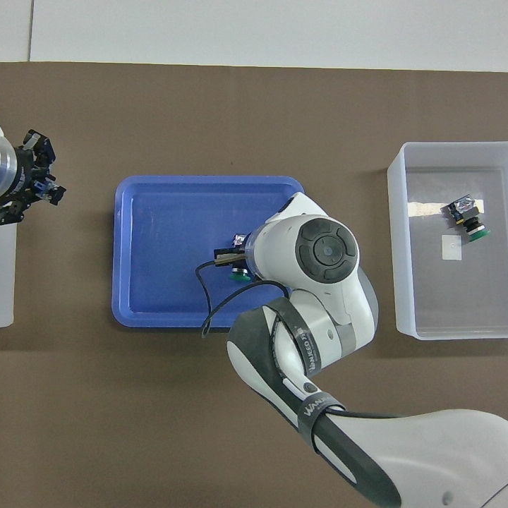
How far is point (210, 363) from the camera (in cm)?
85.4
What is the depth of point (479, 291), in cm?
87.7
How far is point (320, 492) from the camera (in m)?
0.82
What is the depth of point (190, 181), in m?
0.87
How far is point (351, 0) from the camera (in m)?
0.96
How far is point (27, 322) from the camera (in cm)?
85.4
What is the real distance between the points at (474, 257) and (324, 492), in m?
0.50
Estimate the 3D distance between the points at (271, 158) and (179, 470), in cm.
57.8
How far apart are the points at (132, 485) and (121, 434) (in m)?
0.09
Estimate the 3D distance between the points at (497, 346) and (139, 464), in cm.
66.1
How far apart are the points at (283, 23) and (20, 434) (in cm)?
90.1
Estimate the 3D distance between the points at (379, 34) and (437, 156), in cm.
27.1
